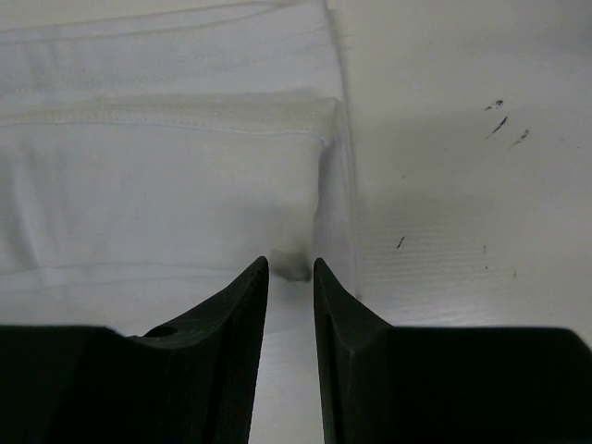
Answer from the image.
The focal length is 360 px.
### For this image, determine the depth of the surface at (128,159).
[A] 9 centimetres [B] 17 centimetres
[B] 17 centimetres

### How long would a straight line from the surface at (92,116) to the surface at (132,221) be?
[A] 3 centimetres [B] 1 centimetre [C] 5 centimetres
[C] 5 centimetres

### From the camera's point of view, which is nearer: the surface at (401,214) or the surface at (220,302)?
[A] the surface at (220,302) [B] the surface at (401,214)
[A] the surface at (220,302)

### What depth would a depth sensor at the camera report for the surface at (541,55)?
[A] 34 centimetres [B] 19 centimetres [C] 10 centimetres
[B] 19 centimetres

### From the camera, how far is the surface at (92,116)?
[A] 28 centimetres [B] 17 centimetres [C] 10 centimetres [D] 6 centimetres
[B] 17 centimetres

